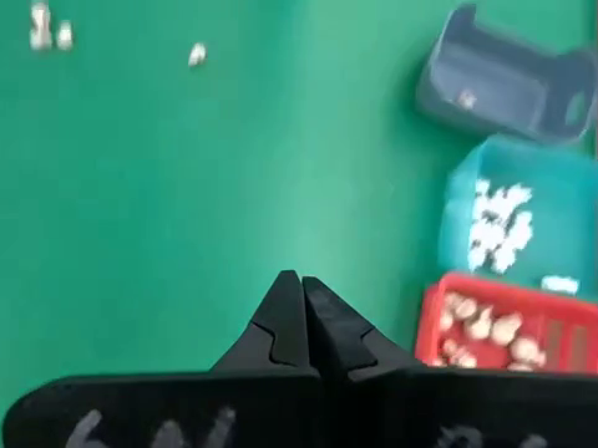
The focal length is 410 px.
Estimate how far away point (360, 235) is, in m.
0.404
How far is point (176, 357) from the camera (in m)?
0.373
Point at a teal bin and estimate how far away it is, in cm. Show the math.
Pixel: (591, 205)
Endpoints: (545, 275), (572, 152)
Span in pixels = √((572 - 545)² + (275 - 152)²) = 126 px
Actual span ≈ 12.5 cm
Distance from the camera = focal length · actual span / span in pixels = 410 · 12.5 / 126 = 40.7 cm
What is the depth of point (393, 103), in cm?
42.7
